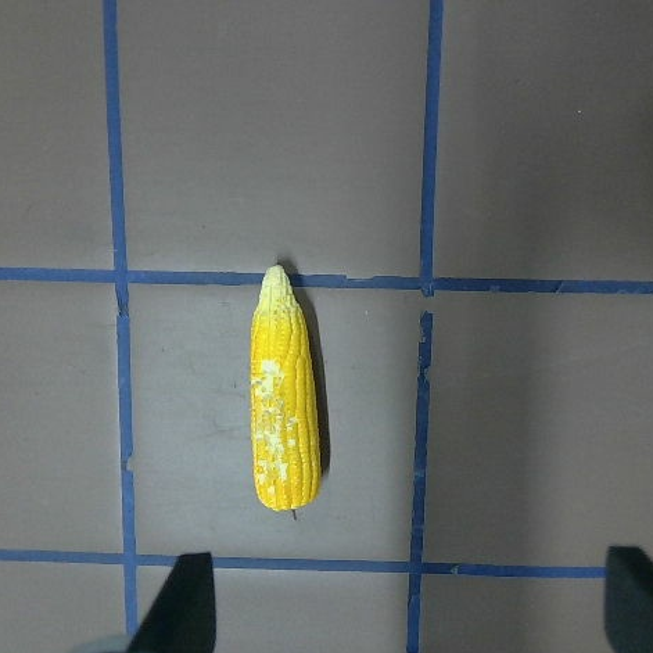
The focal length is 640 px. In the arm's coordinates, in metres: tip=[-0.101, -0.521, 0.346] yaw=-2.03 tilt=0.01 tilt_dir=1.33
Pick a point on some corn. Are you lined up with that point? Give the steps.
Corn: at (282, 370)
Spot straight below the gripper: (376, 356)
Offset right in the image: about -0.070 m
Offset up in the image: about -0.002 m
Image right, in the arm's axes = (cos(yaw), sin(yaw)) = (cos(-2.03), sin(-2.03)) = (-0.443, -0.896)
Image up, in the arm's axes = (-sin(yaw), cos(yaw)) = (0.896, -0.443)
Move = offset right * image right + offset up * image up = -0.070 * (-0.443, -0.896) + (-0.002) * (0.896, -0.443) = (0.029, 0.064) m
New position = tip + move = (-0.101, -0.521) + (0.029, 0.064) = (-0.072, -0.457) m
Length of the move = sqrt(0.029^2 + 0.064^2) = 0.070 m
Lined up (within 0.02 m)? 0.070 >= 0.02, so no
